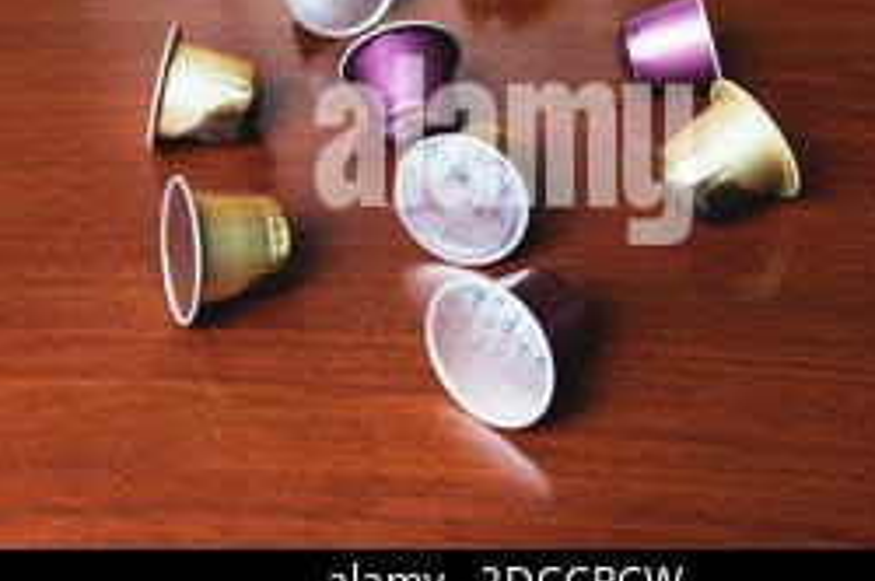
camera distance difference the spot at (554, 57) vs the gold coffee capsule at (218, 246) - 8.9 cm
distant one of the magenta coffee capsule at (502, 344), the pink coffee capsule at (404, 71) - the pink coffee capsule
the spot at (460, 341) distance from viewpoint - 40.8 cm
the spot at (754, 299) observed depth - 42.7 cm
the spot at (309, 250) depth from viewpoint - 44.4 cm
